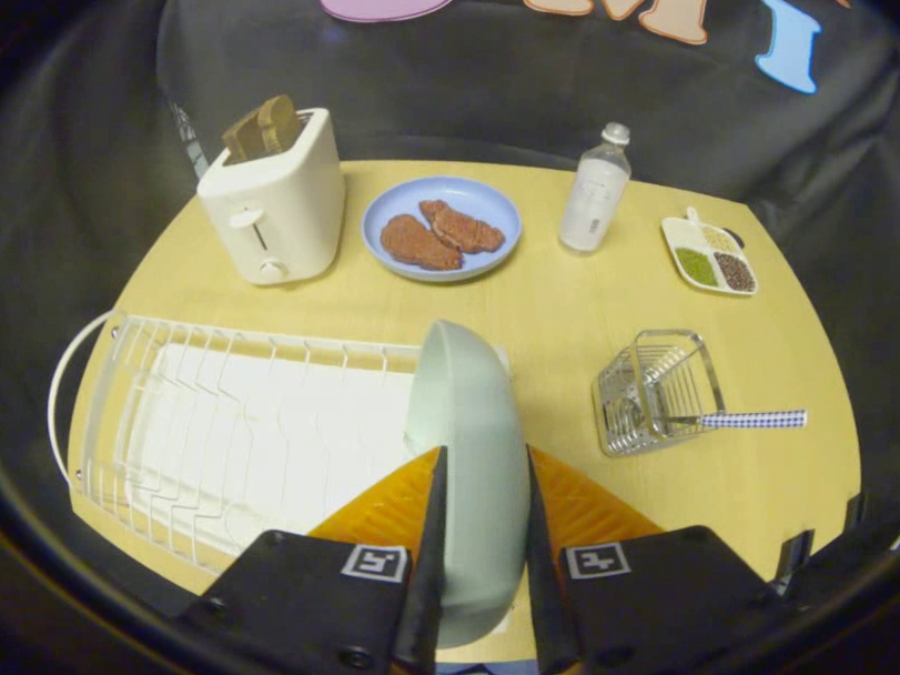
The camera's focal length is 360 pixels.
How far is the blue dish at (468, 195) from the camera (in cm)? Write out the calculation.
Real size ≈ 20.2 cm
Opposite edges: (362, 229), (521, 229)
Size in the image = 521 - 362 = 159 px
Depth = focal length * real size / size in the image = 360 * 20.2 / 159 = 45.7 cm
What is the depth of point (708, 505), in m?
0.269
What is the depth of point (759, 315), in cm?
43.7
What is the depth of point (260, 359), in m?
0.311
